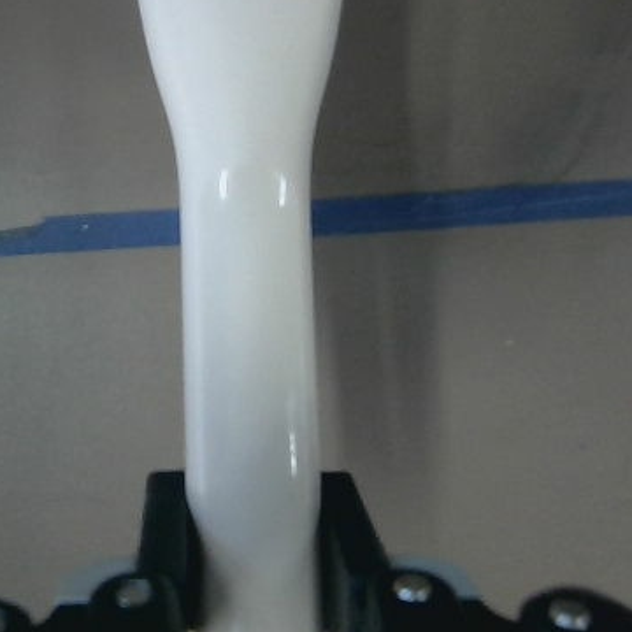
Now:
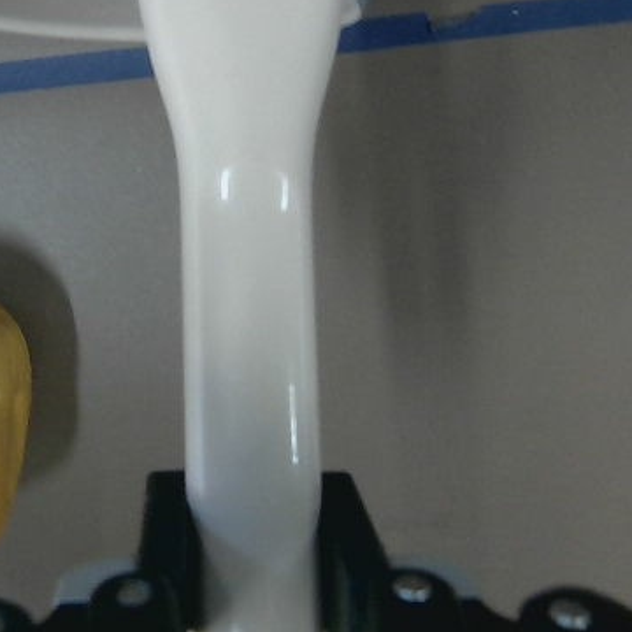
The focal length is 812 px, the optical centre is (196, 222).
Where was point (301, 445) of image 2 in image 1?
moved
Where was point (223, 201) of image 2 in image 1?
moved
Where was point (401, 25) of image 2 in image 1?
out of view
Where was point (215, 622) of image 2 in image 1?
moved
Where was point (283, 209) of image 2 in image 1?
moved
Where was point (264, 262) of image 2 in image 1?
moved
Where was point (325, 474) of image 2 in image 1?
on the gripper
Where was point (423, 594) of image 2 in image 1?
on the gripper
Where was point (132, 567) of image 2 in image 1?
on the gripper
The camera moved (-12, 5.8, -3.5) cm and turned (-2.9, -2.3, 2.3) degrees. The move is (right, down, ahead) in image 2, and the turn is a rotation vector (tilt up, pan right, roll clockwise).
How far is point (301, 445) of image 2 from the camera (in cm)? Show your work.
Same point in image 1: it moved, so can't triangulate
Depth by eye ~ 14.2 cm
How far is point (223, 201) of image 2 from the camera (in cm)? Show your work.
Same point in image 1: it moved, so can't triangulate
Depth by eye ~ 14.0 cm
